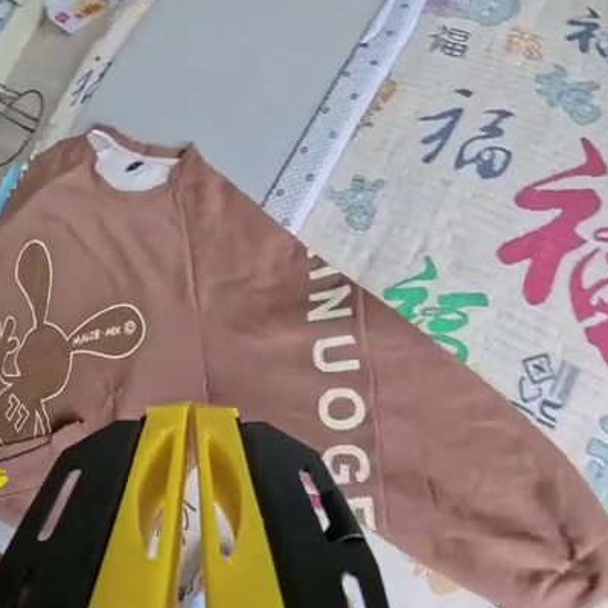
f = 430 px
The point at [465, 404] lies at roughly 0.362 m from the camera.
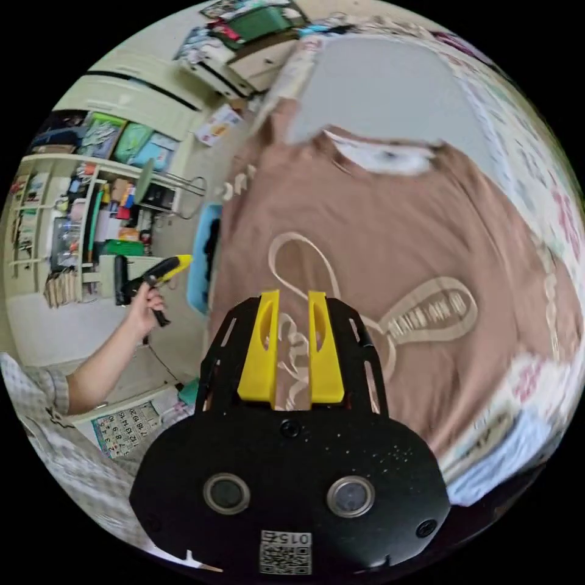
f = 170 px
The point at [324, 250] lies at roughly 0.233 m from the camera.
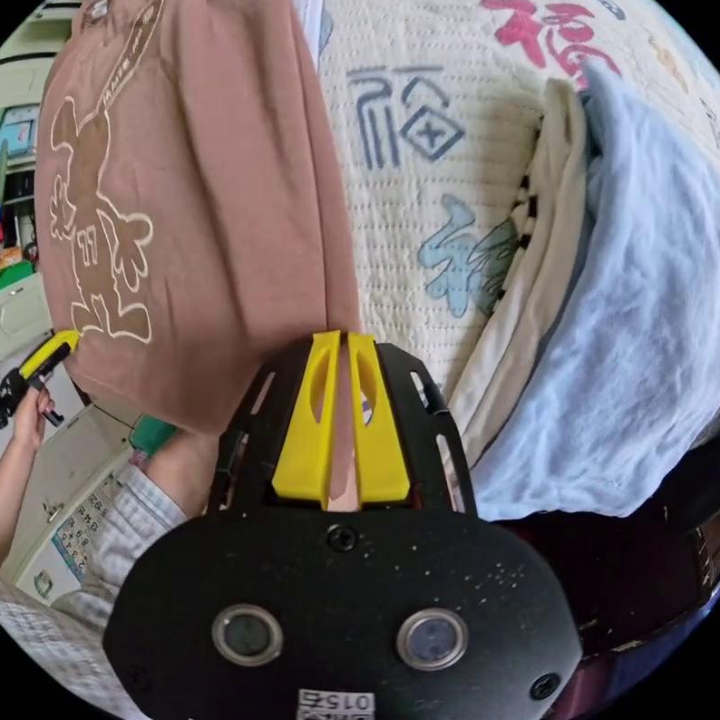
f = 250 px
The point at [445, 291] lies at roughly 0.147 m from the camera.
